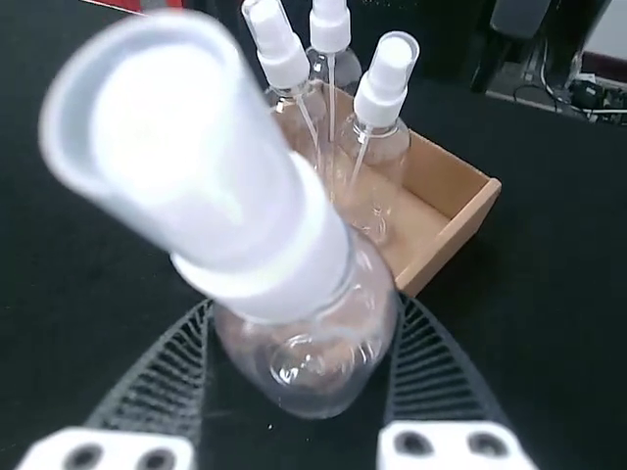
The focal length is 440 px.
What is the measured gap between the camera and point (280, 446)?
8.95 inches

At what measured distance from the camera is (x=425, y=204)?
0.30 meters

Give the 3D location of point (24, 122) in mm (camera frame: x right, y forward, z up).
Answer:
(-228, 360, 87)

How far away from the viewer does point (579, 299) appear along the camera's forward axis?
0.26 m

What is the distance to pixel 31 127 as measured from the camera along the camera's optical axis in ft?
1.17

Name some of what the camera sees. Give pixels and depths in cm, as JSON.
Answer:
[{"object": "box", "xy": [453, 223], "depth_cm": 23.0}]

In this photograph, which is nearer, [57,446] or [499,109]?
[57,446]

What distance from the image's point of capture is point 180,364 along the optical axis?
9.7 centimetres

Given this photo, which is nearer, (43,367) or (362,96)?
(362,96)

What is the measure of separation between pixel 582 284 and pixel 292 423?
0.613 ft

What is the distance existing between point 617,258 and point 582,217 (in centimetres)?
3.2

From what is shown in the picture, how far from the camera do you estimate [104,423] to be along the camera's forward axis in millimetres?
82

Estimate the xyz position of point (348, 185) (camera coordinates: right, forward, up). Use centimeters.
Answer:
(2.3, 25.6, 2.6)

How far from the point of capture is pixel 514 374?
0.24 m

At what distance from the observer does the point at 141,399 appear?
89mm

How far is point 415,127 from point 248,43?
0.578 ft

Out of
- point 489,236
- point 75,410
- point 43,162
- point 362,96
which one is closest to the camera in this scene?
point 362,96
